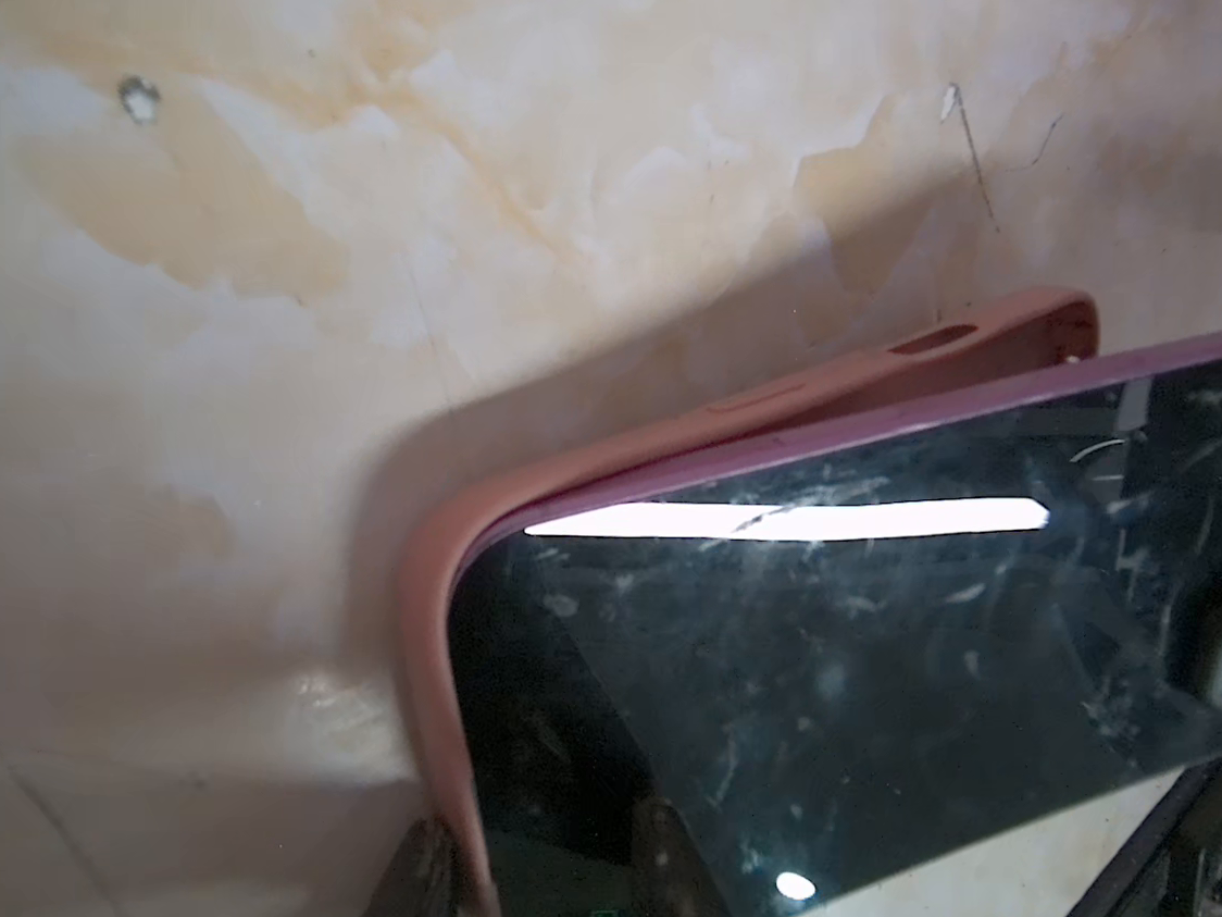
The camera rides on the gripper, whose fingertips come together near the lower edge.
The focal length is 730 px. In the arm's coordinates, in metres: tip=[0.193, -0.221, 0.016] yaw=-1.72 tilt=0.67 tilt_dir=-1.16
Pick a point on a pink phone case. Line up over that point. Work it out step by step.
Pink phone case: pixel (428, 635)
Where the gripper would land: (533, 866)
Error right in the picture ≈ -0.014 m
Error up in the picture ≈ 0.031 m
Picture right, in the arm's axes = (cos(yaw), sin(yaw)) = (cos(-1.72), sin(-1.72)) = (-0.149, -0.989)
Picture up, in the arm's axes = (-sin(yaw), cos(yaw)) = (0.989, -0.149)
Move = error right * picture right + error up * picture up = -0.014 * (-0.149, -0.989) + 0.031 * (0.989, -0.149) = (0.033, 0.009) m
Target = tip + move = (0.193, -0.221) + (0.033, 0.009) = (0.226, -0.212) m
Length of the move = sqrt(0.033^2 + 0.009^2) = 0.034 m
Lined up already (within 0.02 m)? 0.034 >= 0.02, so no
